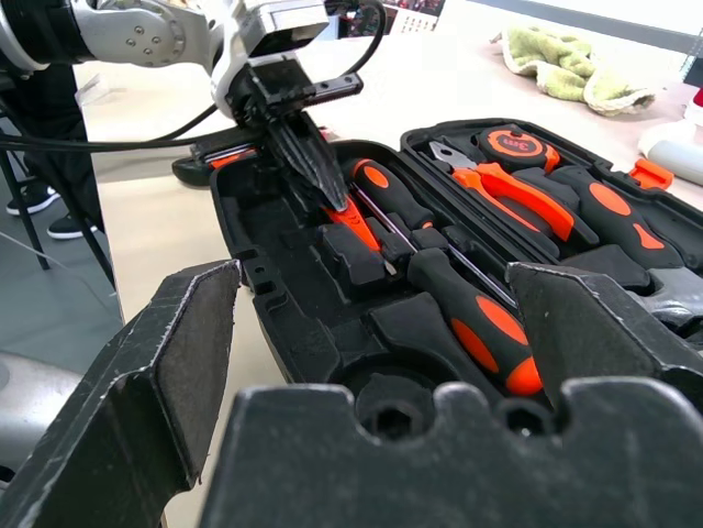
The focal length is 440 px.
**i need the depth for the spot at pixel (650, 265)
A. 11 centimeters
B. 25 centimeters
C. 17 centimeters**
B. 25 centimeters

**For this image, determine the depth of the spot at pixel (42, 44).
A. 28 centimeters
B. 14 centimeters**
A. 28 centimeters

**From the camera, how far is the spot at pixel (182, 52)?
A. 30 centimeters
B. 54 centimeters**
A. 30 centimeters

**Nearer to camera: the spot at pixel (492, 320), or the spot at pixel (315, 252)?
A. the spot at pixel (315, 252)
B. the spot at pixel (492, 320)**
B. the spot at pixel (492, 320)

**Depth estimate for the spot at pixel (165, 503), please.
A. 3 centimeters
B. 7 centimeters**
B. 7 centimeters

**I'm checking: the spot at pixel (380, 285) further than 30 centimeters from the camera?
A. No
B. Yes**
A. No

**Checking: how far is the spot at pixel (315, 252) from the spot at pixel (650, 265)?
A. 36 centimeters
B. 19 centimeters
C. 125 centimeters
D. 67 centimeters**
B. 19 centimeters

**How far apart, point to point, are the spot at pixel (380, 285) and the spot at pixel (492, 320)?
A. 9 centimeters
B. 6 centimeters
C. 4 centimeters
D. 12 centimeters**
B. 6 centimeters

